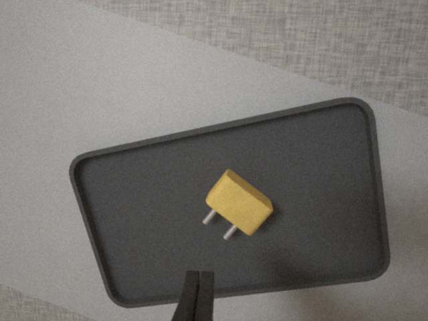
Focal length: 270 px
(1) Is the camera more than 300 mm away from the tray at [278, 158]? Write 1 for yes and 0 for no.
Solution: 0
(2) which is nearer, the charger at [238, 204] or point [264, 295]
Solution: charger at [238, 204]
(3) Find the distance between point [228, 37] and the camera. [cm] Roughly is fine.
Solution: 18
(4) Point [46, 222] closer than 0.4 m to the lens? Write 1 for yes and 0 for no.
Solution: 1
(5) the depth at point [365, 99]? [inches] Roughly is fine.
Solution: 7
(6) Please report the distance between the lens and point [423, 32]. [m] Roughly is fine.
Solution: 0.17
